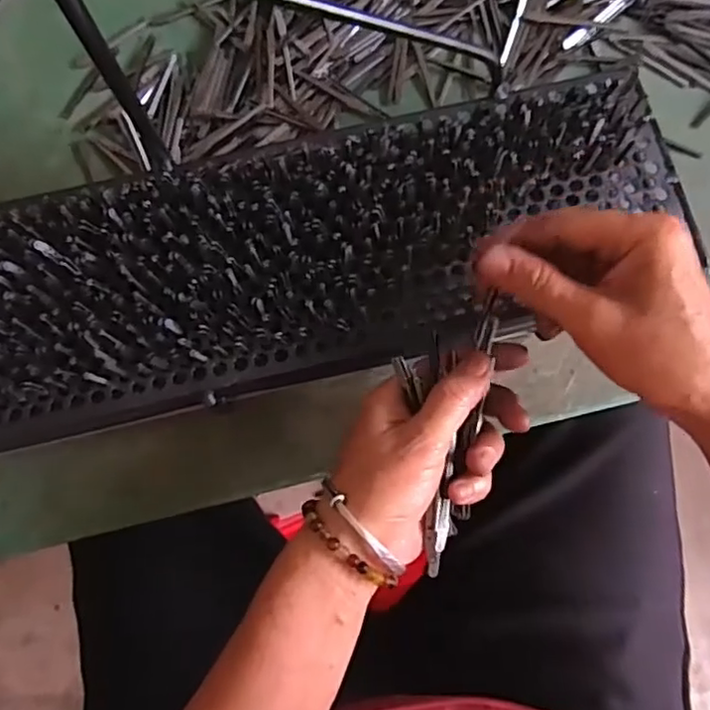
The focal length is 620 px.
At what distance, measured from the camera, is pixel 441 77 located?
45.8 cm

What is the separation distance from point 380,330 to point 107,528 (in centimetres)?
21.5

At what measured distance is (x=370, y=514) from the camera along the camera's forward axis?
0.955 ft

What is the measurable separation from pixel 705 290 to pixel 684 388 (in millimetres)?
44

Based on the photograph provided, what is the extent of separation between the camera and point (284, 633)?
0.951 ft

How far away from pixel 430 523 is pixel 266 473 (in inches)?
5.14

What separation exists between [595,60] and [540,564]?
1.211ft

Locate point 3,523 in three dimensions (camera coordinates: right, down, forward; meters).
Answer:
(-0.225, 0.107, 0.399)

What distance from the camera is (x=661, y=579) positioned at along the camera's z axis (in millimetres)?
452

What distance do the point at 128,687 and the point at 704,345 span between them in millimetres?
450

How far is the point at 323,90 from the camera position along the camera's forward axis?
0.45m

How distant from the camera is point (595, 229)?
0.918 ft

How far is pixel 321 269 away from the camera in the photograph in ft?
1.13

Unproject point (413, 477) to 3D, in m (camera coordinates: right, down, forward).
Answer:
(0.027, 0.057, 0.297)

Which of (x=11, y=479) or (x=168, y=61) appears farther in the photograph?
(x=168, y=61)

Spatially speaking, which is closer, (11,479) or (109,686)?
(11,479)

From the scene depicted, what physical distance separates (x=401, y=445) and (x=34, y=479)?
0.25 meters

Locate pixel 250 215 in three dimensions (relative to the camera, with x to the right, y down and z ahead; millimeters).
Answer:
(-60, -79, 350)

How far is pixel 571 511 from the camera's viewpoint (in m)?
0.46

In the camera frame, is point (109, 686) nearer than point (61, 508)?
No

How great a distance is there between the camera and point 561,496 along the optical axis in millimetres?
463
